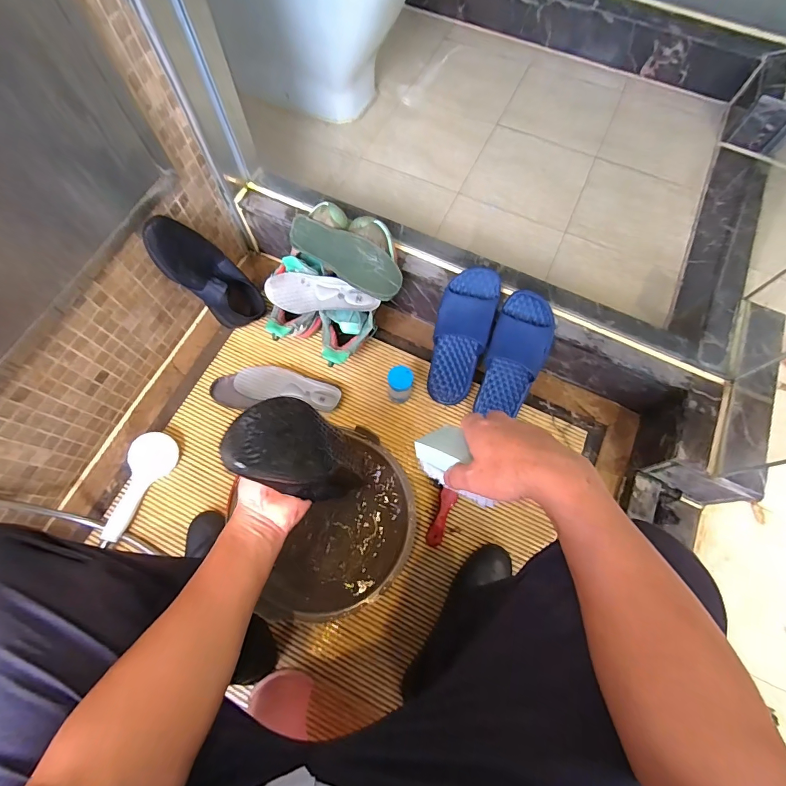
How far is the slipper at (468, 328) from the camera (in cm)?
80.2
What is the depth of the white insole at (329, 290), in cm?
78.2
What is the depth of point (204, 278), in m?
0.759
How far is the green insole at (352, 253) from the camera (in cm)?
76.8
